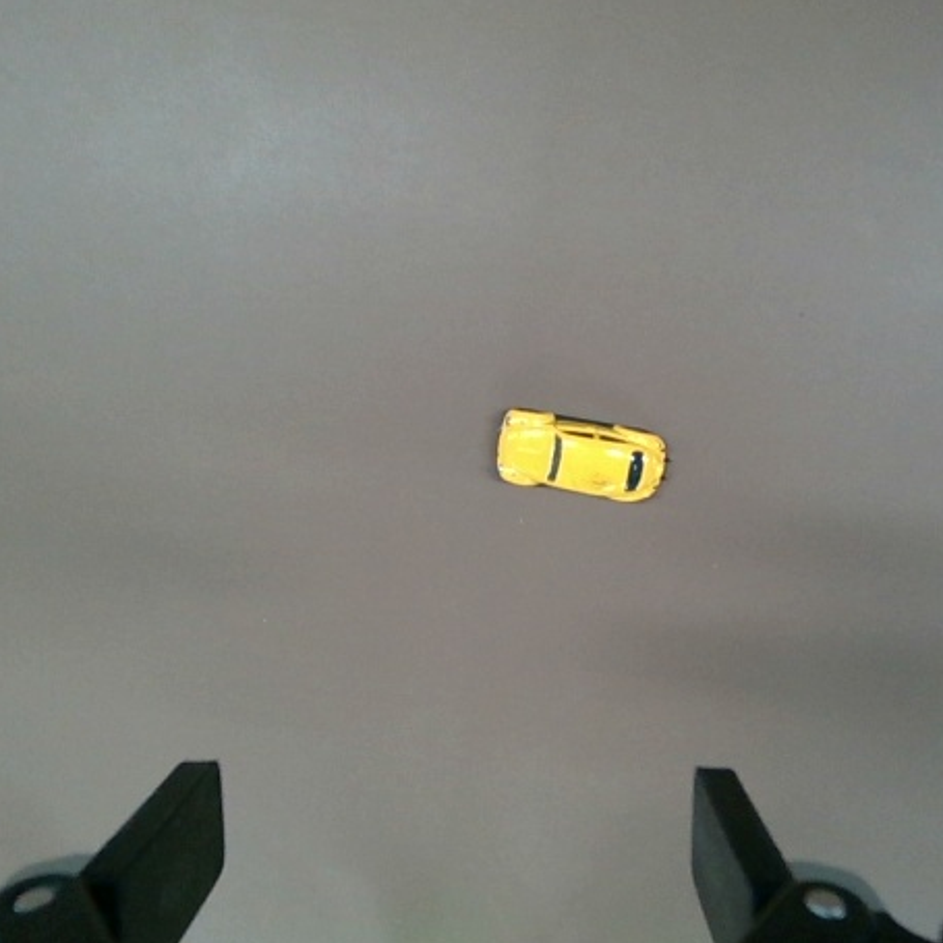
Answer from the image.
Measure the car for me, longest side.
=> 4.2 inches
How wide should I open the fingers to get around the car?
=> 1.8 inches
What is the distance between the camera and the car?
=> 19.5 inches
